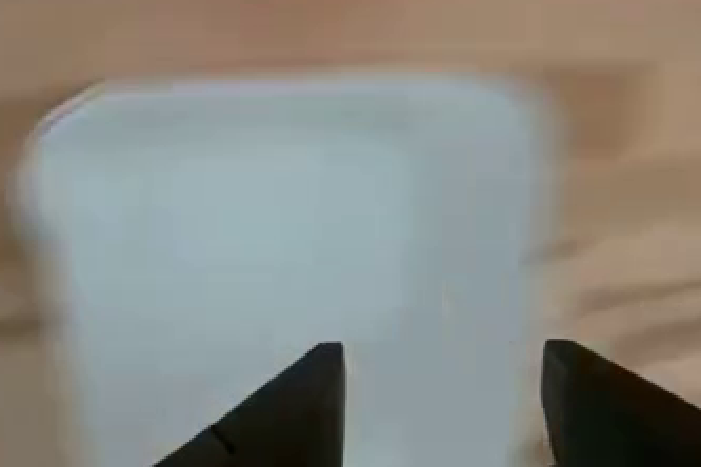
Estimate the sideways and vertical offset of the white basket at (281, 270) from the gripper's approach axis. Left: 0.056 meters and down: 0.056 meters.
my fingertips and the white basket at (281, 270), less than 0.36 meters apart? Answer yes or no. Yes.
